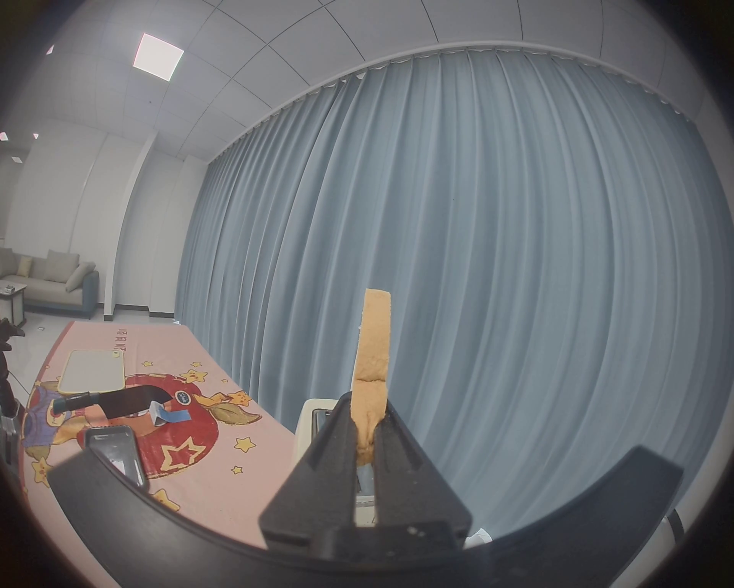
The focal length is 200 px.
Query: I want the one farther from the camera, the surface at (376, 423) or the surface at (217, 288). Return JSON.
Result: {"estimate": "surface at (217, 288)"}
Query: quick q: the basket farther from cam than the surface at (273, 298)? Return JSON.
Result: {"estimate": null}
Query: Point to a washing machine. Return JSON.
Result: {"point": null}
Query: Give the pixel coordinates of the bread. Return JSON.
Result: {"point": [372, 359]}
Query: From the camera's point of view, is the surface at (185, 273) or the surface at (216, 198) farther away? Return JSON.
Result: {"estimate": "surface at (185, 273)"}
